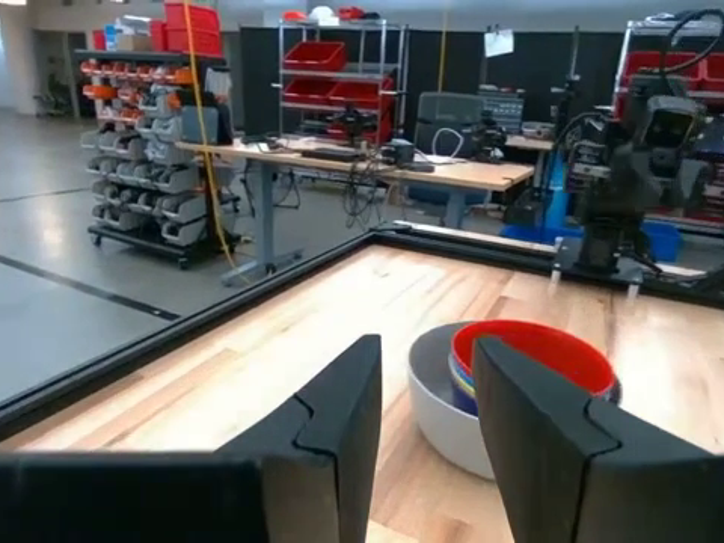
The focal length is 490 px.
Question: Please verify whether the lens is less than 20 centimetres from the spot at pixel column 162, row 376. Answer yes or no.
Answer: no

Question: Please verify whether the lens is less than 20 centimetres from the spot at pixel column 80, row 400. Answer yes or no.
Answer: no

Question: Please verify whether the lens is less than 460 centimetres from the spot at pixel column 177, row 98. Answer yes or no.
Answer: yes

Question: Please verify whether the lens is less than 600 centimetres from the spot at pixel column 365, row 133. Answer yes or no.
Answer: yes

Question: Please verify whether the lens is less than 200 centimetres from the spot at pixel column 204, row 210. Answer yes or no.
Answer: no

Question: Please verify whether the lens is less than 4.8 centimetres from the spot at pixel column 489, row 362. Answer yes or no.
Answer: no

